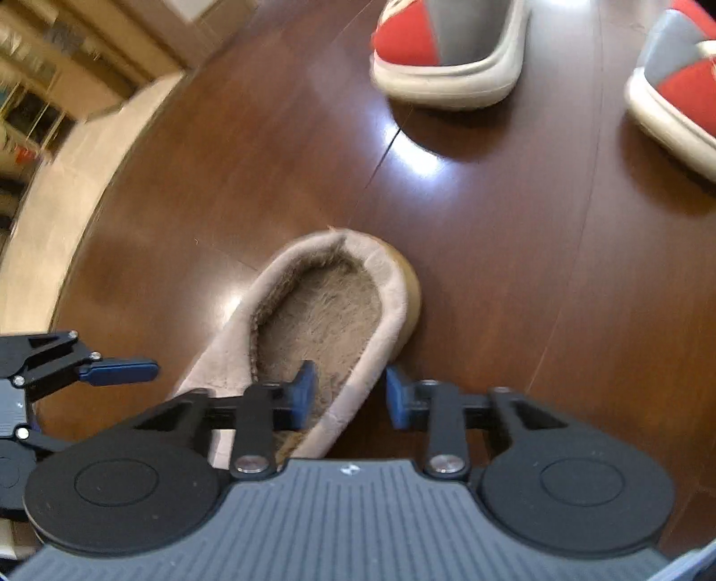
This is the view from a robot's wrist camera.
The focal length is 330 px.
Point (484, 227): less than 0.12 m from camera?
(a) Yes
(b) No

b

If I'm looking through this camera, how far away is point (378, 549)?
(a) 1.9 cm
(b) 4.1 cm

b

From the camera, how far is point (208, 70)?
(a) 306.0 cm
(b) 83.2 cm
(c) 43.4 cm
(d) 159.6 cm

c

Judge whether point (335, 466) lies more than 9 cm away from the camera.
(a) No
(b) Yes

a

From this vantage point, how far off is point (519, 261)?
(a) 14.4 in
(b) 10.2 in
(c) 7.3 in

c

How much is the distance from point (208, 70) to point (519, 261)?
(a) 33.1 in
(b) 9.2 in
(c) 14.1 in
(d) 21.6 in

d

